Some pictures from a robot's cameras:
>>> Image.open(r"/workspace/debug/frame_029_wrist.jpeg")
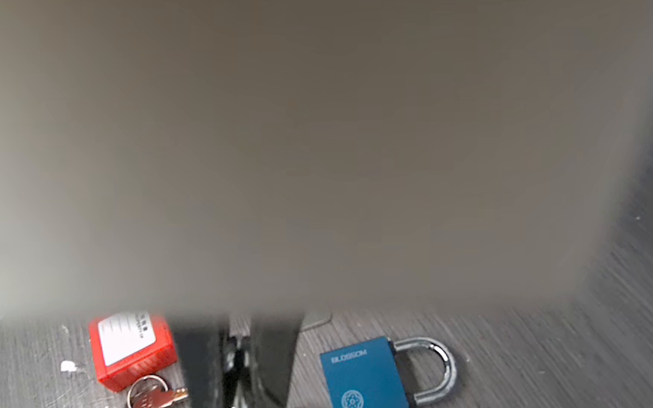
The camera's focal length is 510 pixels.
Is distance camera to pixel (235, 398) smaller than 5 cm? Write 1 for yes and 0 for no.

0

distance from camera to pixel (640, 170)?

~30.3 cm.

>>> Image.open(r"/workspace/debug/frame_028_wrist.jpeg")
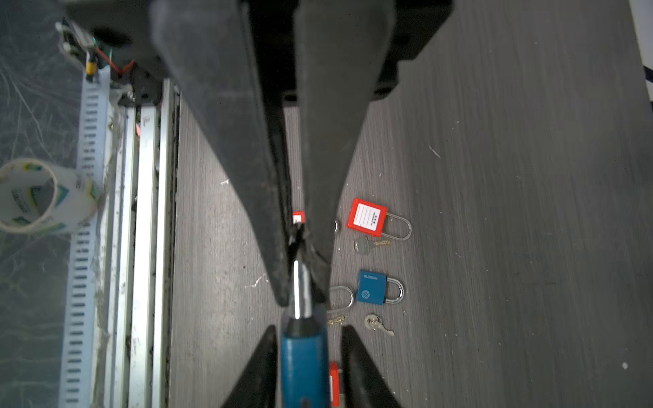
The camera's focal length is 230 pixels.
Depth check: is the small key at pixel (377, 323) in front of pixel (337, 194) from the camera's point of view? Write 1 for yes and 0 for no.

0

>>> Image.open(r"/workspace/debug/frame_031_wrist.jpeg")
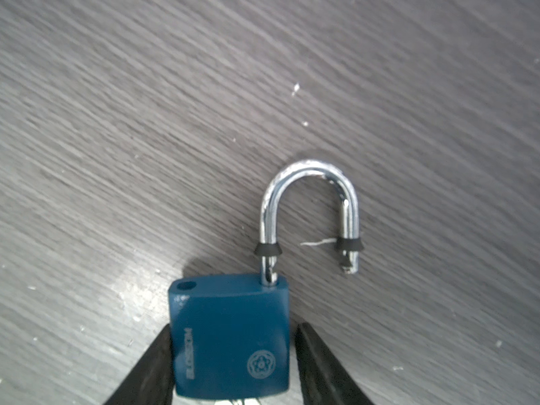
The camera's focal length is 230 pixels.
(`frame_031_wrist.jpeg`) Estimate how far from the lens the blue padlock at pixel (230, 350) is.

~7.8 cm.

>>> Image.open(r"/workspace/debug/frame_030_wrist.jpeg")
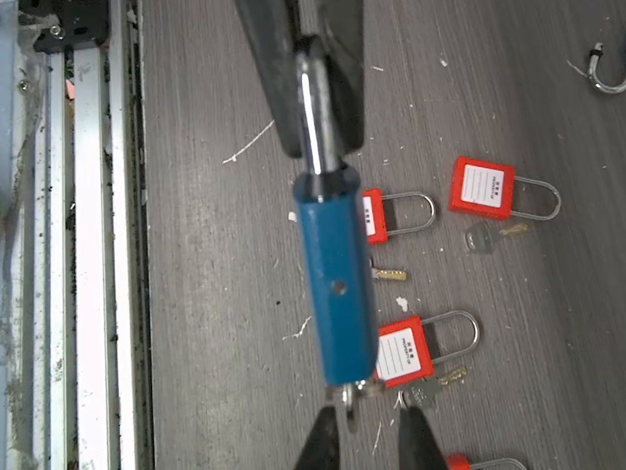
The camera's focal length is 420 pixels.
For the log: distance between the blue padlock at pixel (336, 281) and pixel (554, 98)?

~33.8 cm.

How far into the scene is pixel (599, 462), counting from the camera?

~29.4 cm.

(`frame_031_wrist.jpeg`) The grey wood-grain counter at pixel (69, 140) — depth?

~8.0 cm.

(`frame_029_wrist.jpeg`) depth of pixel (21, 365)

~28.1 cm.

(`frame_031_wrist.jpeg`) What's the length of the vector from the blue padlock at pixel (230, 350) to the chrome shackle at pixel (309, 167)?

~6.8 cm.

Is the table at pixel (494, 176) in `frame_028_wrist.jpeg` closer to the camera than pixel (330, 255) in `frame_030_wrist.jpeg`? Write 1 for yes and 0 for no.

0

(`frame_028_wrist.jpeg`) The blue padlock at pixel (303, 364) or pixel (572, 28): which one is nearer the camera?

The blue padlock at pixel (303, 364).

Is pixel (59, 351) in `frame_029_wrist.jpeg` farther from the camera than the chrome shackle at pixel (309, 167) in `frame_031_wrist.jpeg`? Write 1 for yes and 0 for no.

1

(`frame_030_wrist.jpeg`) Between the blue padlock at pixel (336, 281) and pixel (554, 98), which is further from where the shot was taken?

Pixel (554, 98).

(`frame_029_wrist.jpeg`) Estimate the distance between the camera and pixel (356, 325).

~27.1 cm.

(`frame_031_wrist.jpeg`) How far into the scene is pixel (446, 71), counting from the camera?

~9.3 cm.

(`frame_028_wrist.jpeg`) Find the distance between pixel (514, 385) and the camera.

~29.8 cm.

